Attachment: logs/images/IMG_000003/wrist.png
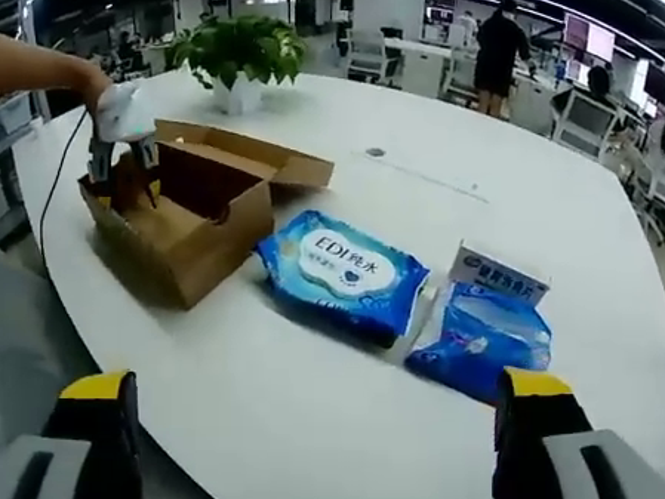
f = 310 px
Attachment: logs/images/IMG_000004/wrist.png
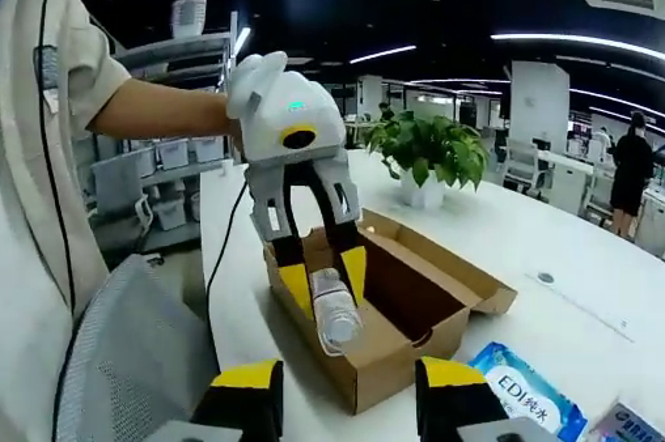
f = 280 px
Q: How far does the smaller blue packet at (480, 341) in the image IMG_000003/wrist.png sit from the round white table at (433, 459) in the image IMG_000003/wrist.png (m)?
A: It comes to 0.113 m.
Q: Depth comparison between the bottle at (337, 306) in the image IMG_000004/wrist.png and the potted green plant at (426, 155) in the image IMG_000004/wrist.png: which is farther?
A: The potted green plant.
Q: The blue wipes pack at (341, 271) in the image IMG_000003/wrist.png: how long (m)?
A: 0.173 m.
